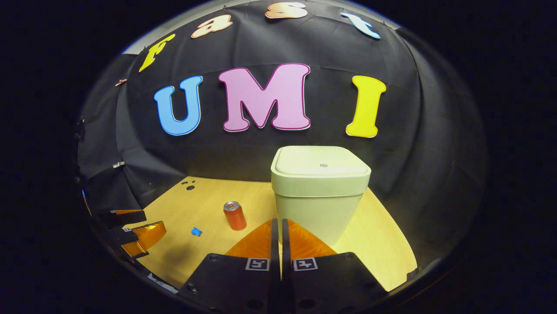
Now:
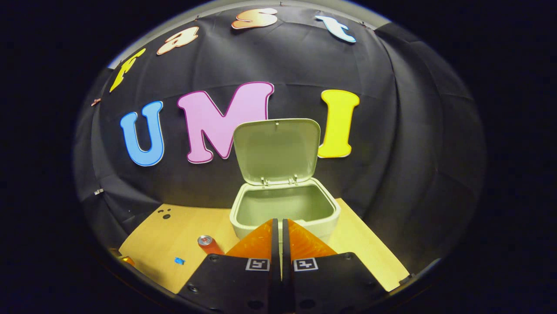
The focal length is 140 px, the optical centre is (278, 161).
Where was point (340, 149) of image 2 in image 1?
[367, 130]
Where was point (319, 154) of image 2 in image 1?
[348, 132]
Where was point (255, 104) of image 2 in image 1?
[292, 81]
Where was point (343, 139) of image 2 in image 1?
[371, 121]
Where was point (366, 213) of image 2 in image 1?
[386, 197]
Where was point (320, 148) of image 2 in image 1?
[349, 127]
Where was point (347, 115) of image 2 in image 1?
[375, 100]
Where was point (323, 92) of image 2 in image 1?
[353, 77]
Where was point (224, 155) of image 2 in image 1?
[260, 124]
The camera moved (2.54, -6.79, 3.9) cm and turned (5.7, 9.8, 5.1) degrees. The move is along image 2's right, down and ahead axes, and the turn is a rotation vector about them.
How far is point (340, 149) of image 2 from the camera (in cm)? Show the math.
Same point in image 1: (367, 130)
Lens distortion: too large to triangulate
Estimated depth ≈ 51.3 cm
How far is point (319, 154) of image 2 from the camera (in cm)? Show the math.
Same point in image 1: (348, 132)
Lens distortion: too large to triangulate
Estimated depth ≈ 51.4 cm
